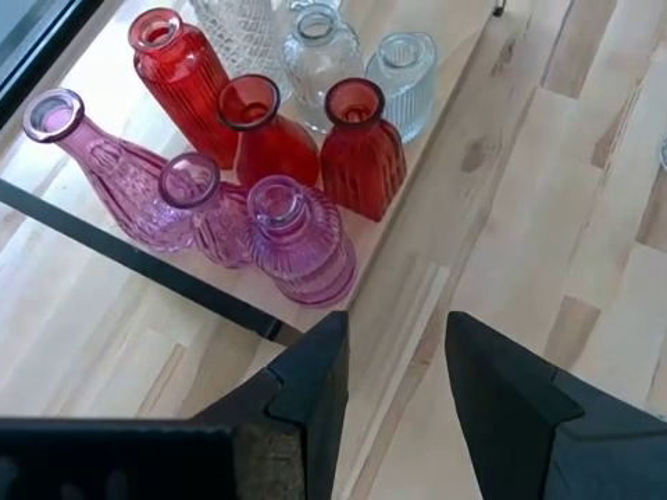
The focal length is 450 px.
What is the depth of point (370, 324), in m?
0.38
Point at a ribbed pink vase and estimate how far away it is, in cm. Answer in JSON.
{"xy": [195, 189], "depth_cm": 26.2}
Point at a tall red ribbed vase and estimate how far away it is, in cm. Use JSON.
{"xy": [179, 68], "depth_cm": 28.6}
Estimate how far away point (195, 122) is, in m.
0.33
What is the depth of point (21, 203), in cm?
24.1
